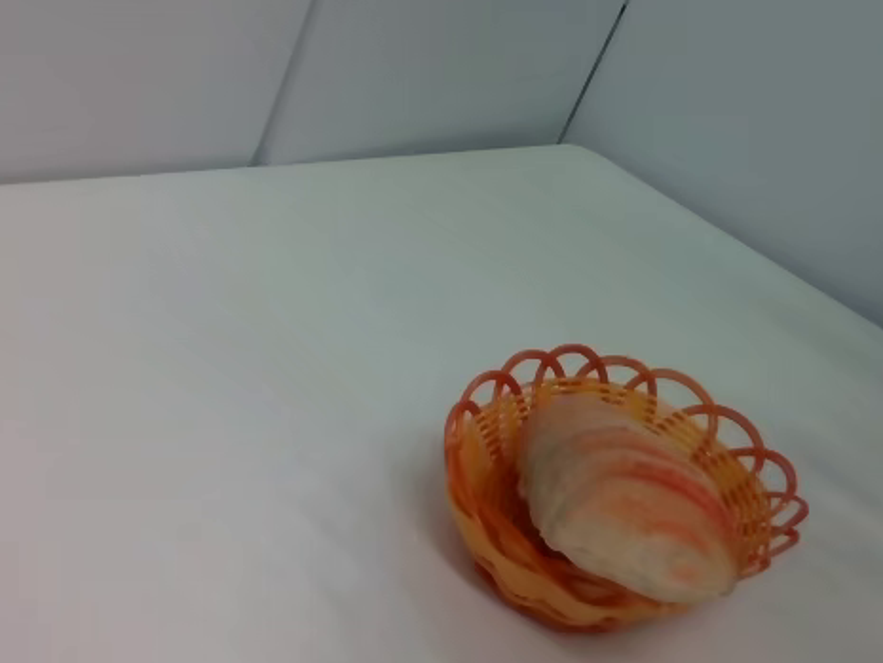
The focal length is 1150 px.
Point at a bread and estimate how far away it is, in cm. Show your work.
Position in the image: (629, 506)
Opposite edges: (525, 430), (732, 584)
Size in the image = sqrt((732 - 525)^2 + (584 - 430)^2) = 258 px
Actual size ≈ 8.9 cm
Distance = focal length * actual size / size in the image = 1150 * 8.9 / 258 = 39.7 cm
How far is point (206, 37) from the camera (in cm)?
55.3
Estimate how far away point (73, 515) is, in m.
0.348
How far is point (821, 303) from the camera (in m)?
0.846
